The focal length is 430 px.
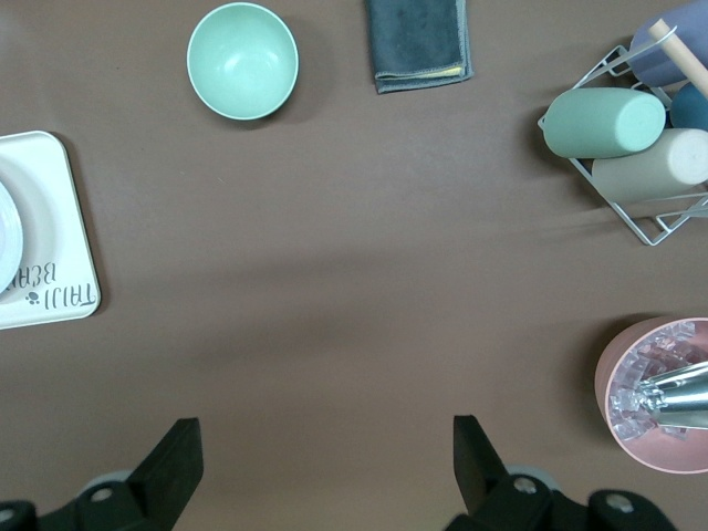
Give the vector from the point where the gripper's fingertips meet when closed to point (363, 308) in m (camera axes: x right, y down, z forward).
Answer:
(0.020, -0.002, 0.440)

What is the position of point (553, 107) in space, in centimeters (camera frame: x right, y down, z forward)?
(22.5, -18.2, 48.5)

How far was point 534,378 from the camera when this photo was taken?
606mm

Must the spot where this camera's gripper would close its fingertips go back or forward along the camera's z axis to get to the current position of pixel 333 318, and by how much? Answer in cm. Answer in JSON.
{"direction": "forward", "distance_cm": 44.4}

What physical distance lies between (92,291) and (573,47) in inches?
28.94

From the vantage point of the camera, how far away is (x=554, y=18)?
53.6 cm

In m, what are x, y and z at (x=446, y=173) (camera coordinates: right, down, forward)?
(0.120, -0.126, 0.571)

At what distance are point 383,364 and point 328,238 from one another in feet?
0.645

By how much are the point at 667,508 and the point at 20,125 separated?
107.7 centimetres

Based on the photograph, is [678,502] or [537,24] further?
[678,502]

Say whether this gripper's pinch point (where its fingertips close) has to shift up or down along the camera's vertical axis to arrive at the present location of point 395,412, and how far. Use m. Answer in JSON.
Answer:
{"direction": "down", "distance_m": 0.152}

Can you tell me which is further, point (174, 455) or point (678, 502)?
point (678, 502)

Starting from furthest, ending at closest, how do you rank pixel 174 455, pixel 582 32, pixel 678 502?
pixel 678 502 > pixel 582 32 > pixel 174 455

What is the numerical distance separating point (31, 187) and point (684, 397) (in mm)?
904

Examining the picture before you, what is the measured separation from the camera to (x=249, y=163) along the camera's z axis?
1.910ft

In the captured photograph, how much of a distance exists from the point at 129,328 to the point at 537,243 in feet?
1.942

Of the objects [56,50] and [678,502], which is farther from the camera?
[678,502]

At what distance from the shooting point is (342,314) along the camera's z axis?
1.990 ft

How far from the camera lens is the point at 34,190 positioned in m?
0.598

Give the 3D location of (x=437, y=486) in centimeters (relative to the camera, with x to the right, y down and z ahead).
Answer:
(12.1, 32.8, 63.8)

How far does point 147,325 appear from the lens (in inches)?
24.55

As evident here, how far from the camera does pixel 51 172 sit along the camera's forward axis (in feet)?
1.942

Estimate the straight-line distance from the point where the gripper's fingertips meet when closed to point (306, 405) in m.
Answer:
0.491

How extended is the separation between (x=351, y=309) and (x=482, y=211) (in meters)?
0.224

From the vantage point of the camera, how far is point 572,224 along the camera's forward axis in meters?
0.573

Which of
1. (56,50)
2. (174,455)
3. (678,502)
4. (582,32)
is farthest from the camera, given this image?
(678,502)

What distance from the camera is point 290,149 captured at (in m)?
0.577
